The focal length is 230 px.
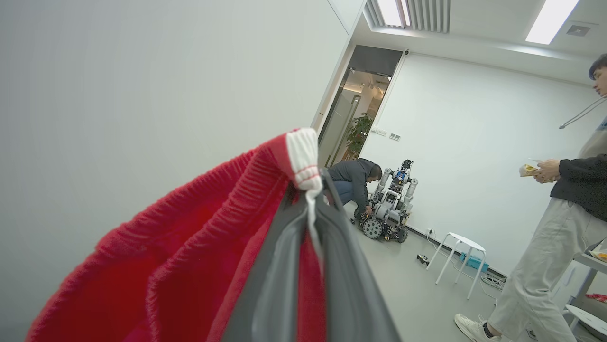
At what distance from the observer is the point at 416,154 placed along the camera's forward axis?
3.866 metres

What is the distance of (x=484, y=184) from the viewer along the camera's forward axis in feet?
10.898

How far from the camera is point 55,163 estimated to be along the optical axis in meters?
0.430

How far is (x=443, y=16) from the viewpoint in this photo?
3089 millimetres

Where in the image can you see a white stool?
(467, 241)

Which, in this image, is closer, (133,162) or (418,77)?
(133,162)

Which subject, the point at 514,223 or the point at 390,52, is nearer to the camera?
the point at 514,223

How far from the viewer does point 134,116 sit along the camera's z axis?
510mm

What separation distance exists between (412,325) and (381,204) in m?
1.573

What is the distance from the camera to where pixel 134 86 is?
0.488m

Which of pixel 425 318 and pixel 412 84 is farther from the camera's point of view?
pixel 412 84

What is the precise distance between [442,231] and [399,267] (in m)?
1.750

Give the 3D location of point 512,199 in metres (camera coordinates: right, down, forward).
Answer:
(2.924, 0.510, 3.137)

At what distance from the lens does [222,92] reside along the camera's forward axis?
2.162 feet

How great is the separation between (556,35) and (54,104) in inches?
165.62

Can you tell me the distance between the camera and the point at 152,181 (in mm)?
597

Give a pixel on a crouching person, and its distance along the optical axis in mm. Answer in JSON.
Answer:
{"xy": [354, 183], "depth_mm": 2827}

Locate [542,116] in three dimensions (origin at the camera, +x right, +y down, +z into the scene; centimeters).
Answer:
(334.3, -64.2, 309.2)

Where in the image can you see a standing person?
[559,238]

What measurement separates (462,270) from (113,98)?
3.573 m
